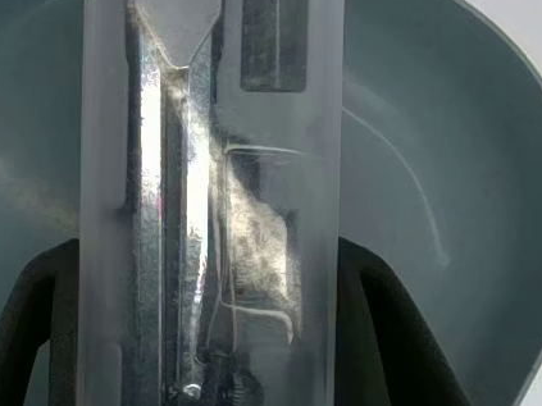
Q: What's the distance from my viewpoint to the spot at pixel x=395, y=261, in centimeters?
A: 16.7 centimeters
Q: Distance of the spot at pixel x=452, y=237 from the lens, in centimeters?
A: 16.9 centimeters
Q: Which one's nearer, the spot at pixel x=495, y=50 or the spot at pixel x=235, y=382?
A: the spot at pixel x=235, y=382
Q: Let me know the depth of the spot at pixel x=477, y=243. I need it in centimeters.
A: 16.8 centimeters
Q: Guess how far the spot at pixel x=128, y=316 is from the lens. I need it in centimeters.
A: 10.5 centimeters
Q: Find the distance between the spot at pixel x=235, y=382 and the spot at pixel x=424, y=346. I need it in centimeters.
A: 2.4 centimeters
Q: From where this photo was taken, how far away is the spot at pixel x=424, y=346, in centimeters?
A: 9.9 centimeters
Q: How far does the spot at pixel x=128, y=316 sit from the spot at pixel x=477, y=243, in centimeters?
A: 8.5 centimeters
